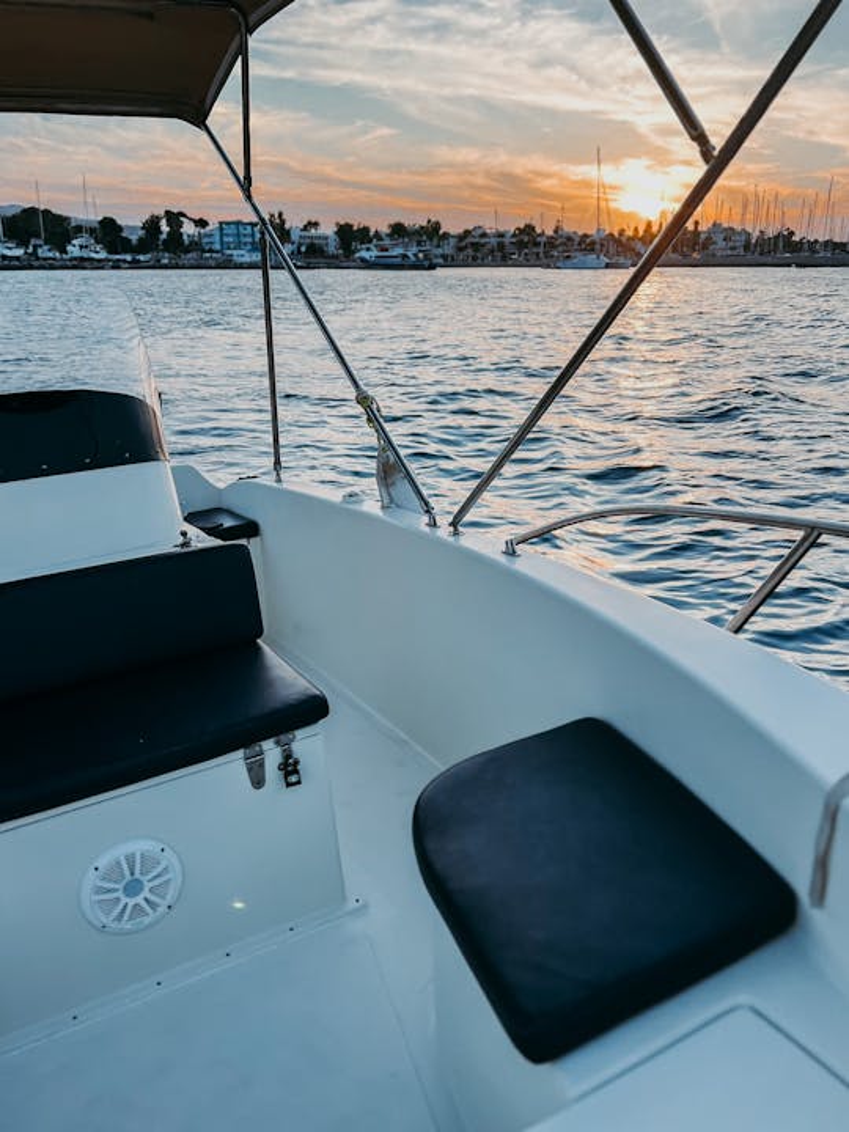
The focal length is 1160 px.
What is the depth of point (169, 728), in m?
1.882
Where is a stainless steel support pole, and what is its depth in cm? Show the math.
Location: (327, 337)
Endpoints: (205, 123), (434, 525)
Apparent size = √((434 − 205)² + (525 − 123)²) = 463 px
Actual size ≈ 98.0 cm
Depth = focal length × actual size ÷ apparent size = 1160 × 98.0 ÷ 463 = 245.5 cm
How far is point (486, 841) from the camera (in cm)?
156.1
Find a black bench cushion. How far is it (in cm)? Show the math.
Location: (587, 882)
Endpoints: (414, 819), (763, 942)
Apparent size = √((763 − 414)² + (942 − 819)²) = 370 px
Actual size ≈ 47.4 cm
Depth = focal length × actual size ÷ apparent size = 1160 × 47.4 ÷ 370 = 148.6 cm
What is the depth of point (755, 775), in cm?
155.0
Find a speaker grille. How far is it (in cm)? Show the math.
Location: (131, 887)
Endpoints: (85, 917), (176, 856)
Apparent size = √((176 − 85)² + (917 − 856)²) = 110 px
Actual size ≈ 17.8 cm
Depth = focal length × actual size ÷ apparent size = 1160 × 17.8 ÷ 110 = 187.7 cm
